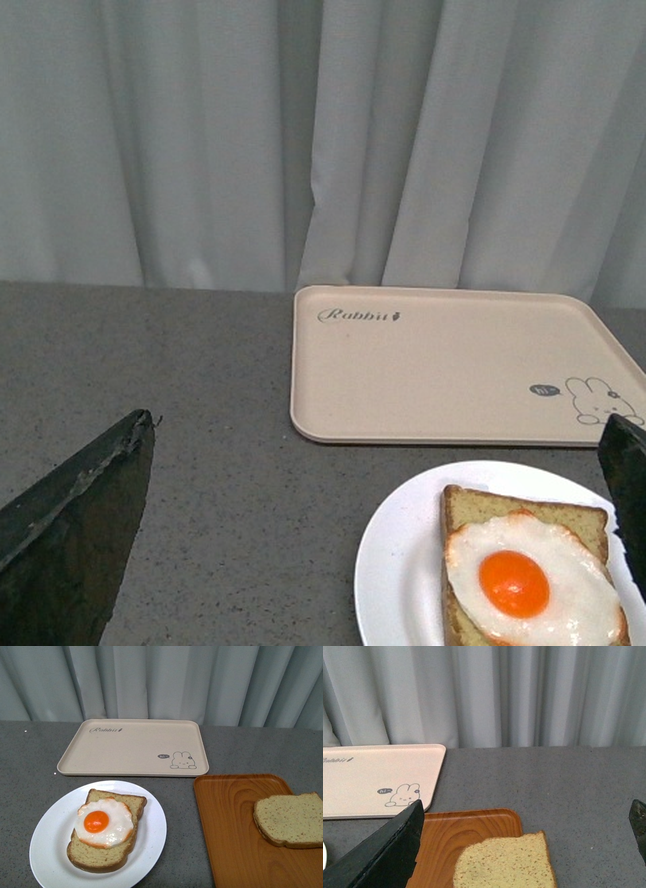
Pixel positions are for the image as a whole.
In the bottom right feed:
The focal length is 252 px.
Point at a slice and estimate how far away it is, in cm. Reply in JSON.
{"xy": [506, 870], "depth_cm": 35.8}
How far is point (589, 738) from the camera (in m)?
0.75
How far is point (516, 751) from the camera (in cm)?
70.8
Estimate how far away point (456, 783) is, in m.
0.58
